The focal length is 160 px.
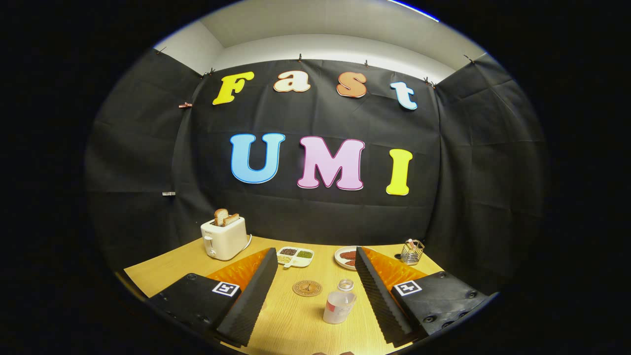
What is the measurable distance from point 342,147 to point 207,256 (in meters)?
0.87

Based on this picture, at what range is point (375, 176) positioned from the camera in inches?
32.34

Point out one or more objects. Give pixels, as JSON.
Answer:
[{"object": "white ceiling", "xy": [335, 24]}, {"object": "light wooden desk", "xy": [167, 271]}]

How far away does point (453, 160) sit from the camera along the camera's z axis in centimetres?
75.8

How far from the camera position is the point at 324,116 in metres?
0.81

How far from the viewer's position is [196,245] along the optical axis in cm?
54.1

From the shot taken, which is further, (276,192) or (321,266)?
(276,192)

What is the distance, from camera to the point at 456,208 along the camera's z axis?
716 mm

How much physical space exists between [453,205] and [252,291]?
1097 millimetres

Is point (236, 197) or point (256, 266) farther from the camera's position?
point (236, 197)

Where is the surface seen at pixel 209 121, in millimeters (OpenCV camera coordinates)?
(-730, -476, 801)

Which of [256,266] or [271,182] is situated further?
[271,182]

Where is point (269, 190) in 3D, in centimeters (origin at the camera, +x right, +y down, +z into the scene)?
(-26.1, 3.9, 80.6)

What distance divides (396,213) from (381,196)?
153 mm

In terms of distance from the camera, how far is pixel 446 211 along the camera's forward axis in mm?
775

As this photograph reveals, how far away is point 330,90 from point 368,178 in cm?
63.1

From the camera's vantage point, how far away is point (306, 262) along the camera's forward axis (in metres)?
0.58

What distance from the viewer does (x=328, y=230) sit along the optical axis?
2.677ft
